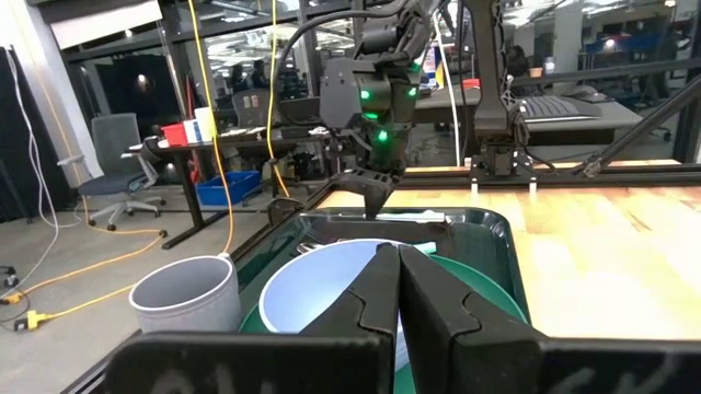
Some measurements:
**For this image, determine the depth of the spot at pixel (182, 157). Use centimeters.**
It's 271.3 cm away.

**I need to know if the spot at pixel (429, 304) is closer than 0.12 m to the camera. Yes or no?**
yes

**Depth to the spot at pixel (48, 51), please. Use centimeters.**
That's 372.8 cm.

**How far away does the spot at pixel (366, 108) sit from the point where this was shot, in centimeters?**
Roughly 40.5 cm from the viewpoint.

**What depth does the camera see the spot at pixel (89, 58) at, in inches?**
It's roughly 157.9 in from the lens.

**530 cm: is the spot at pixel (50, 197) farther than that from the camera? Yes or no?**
no

